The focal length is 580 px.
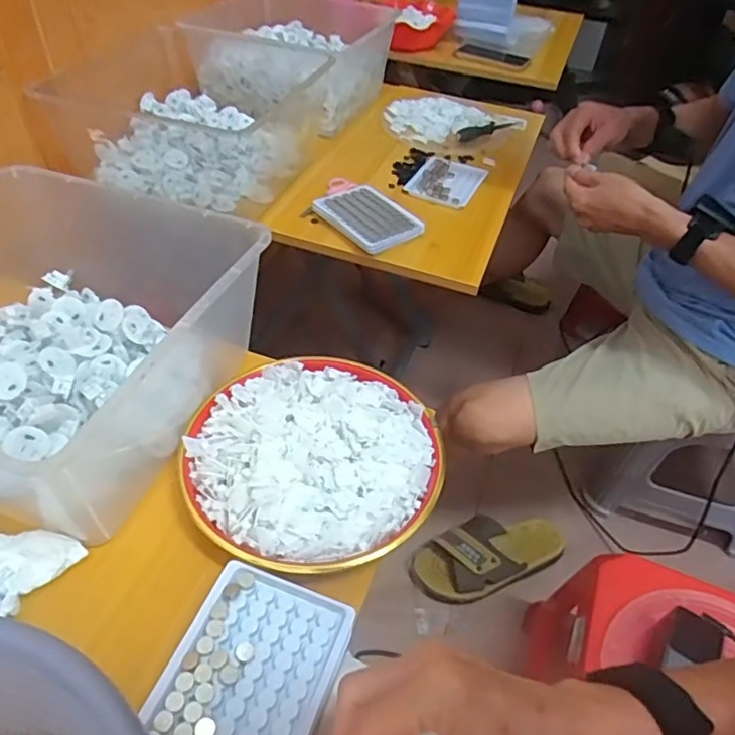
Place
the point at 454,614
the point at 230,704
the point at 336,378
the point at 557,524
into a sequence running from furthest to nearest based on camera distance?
the point at 557,524, the point at 454,614, the point at 336,378, the point at 230,704

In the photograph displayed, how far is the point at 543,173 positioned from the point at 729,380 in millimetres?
567

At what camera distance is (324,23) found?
109.4cm

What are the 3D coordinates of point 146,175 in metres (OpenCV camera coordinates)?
(-0.304, -0.263, 0.801)

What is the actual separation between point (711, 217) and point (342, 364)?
48.5 centimetres

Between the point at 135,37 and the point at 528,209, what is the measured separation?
0.75m

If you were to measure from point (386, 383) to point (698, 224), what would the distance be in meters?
0.43

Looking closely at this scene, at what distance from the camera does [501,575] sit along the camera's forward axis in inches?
36.78

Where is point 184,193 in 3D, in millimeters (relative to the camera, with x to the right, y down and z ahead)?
(-244, -232, 777)

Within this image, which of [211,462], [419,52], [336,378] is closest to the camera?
[211,462]

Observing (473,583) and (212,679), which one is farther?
(473,583)

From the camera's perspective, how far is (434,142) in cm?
95.3

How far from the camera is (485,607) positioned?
919 mm

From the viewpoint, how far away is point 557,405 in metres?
0.76

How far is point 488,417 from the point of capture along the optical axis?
0.74 metres

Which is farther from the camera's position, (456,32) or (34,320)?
(456,32)

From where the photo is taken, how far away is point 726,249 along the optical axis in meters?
0.66

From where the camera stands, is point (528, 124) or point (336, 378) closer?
point (336, 378)

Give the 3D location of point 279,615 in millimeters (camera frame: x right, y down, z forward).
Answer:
(-59, 167, 393)

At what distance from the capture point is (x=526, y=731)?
0.851 feet

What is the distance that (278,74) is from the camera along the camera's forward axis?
91.1cm

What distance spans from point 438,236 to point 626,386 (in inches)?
12.53

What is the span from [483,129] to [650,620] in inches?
30.93
